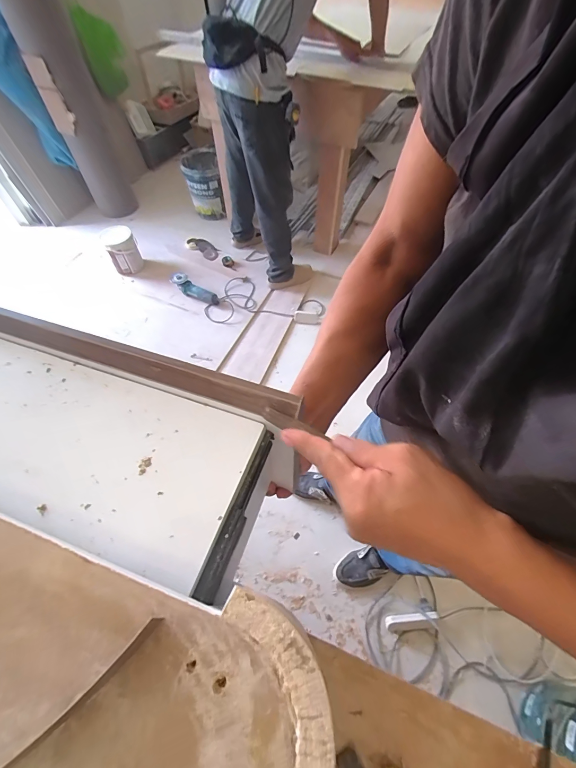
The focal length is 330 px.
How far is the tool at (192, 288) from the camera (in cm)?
179.6
